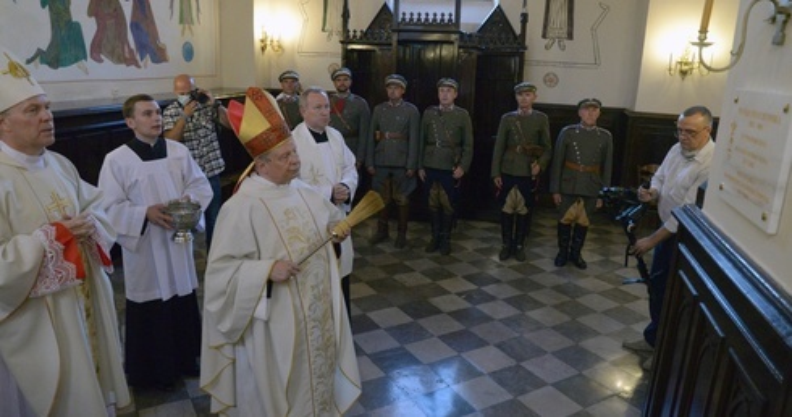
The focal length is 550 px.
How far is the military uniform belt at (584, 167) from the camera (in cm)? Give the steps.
Opposite edges: (564, 165), (599, 169)
True span ≈ 32.9 cm
Span in the image = √((599 − 564)² + (169 − 165)²) = 35 px
Distance from the camera = focal length × true span ÷ span in the image = 550 × 32.9 ÷ 35 = 517.0 cm
